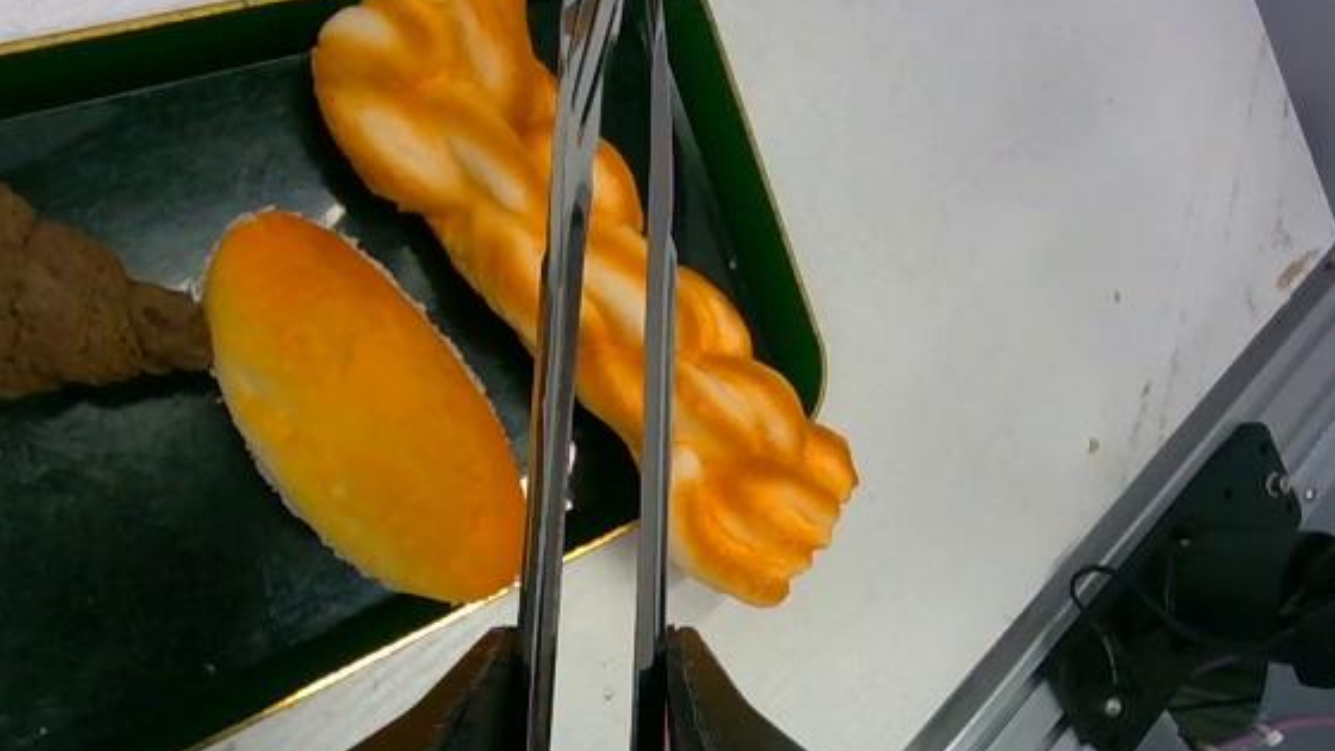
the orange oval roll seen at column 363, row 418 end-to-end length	113 millimeters
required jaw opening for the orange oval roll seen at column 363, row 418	59 millimeters
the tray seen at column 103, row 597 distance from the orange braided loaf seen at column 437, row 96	169 millimeters
